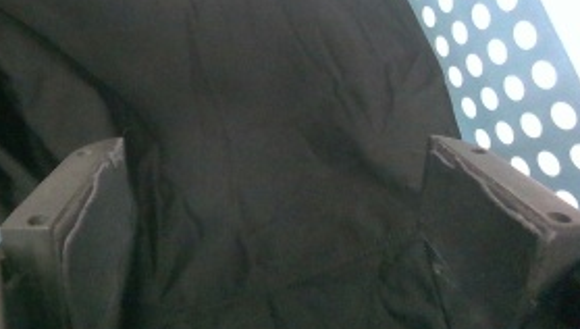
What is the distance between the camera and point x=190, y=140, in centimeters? 19.8 cm.
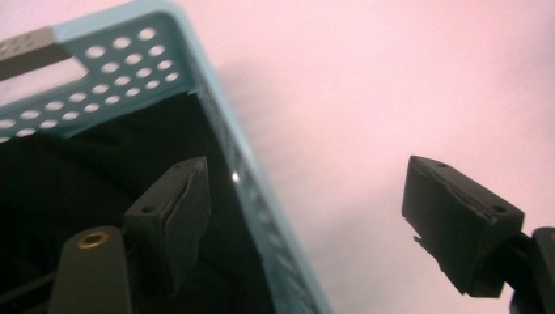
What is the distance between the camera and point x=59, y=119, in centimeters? 19.0 cm.
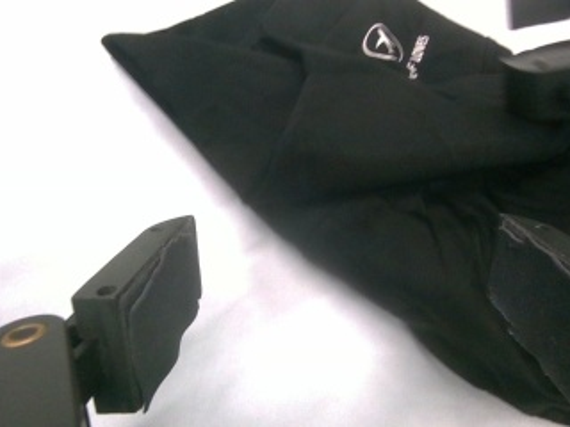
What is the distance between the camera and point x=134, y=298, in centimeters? 6.9 cm.
